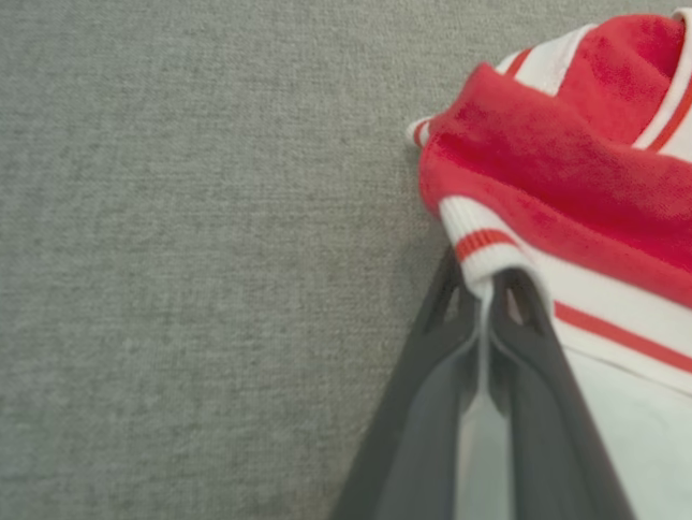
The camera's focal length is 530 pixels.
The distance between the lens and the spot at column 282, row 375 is 11 centimetres.
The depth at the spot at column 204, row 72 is 15 centimetres.
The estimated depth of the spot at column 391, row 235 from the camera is 13 centimetres.
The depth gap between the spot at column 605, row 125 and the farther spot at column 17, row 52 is 2 centimetres.
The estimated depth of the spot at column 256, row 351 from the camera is 11 centimetres.
